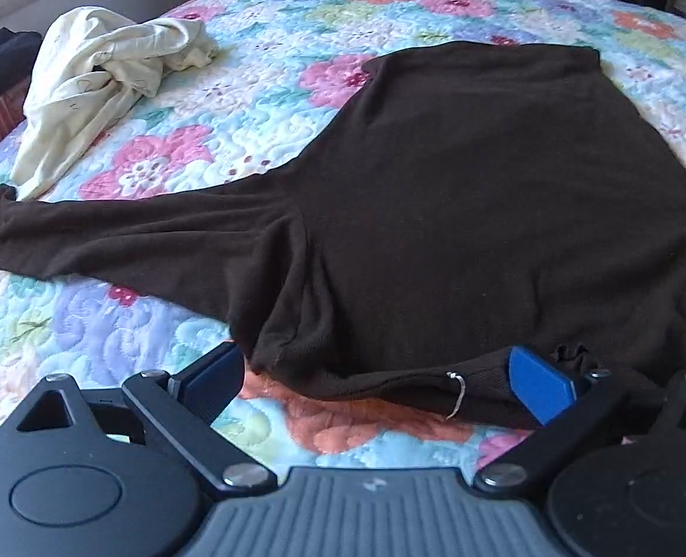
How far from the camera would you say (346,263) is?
311 millimetres

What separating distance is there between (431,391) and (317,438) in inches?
2.70

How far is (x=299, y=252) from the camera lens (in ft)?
1.027

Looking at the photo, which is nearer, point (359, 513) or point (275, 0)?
point (359, 513)

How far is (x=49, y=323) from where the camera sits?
12.13 inches

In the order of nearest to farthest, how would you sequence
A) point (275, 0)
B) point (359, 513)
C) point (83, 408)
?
point (359, 513)
point (83, 408)
point (275, 0)

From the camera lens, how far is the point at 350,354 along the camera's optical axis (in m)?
0.265

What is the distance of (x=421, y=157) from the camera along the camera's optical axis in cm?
36.3

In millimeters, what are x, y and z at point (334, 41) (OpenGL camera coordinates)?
(-18, 363, -608)

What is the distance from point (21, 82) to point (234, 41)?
1.355 ft

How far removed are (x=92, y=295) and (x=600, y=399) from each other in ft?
1.165

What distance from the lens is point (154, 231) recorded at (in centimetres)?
34.8

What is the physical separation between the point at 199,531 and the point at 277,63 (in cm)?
59.6

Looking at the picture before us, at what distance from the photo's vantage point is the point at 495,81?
1.504 feet

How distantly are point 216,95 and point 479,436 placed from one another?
49.0 centimetres

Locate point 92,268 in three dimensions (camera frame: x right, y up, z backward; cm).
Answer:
(-21.3, 0.5, -33.3)

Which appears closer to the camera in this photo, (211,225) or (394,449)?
(394,449)

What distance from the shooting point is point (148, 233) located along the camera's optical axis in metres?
0.348

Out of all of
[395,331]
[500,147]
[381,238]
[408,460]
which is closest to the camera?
[408,460]

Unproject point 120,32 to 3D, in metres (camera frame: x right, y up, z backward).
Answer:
(-0.321, 0.336, -0.490)

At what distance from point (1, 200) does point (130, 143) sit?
0.182 meters

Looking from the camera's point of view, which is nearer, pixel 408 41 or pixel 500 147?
pixel 500 147

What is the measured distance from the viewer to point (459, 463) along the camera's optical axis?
215 mm
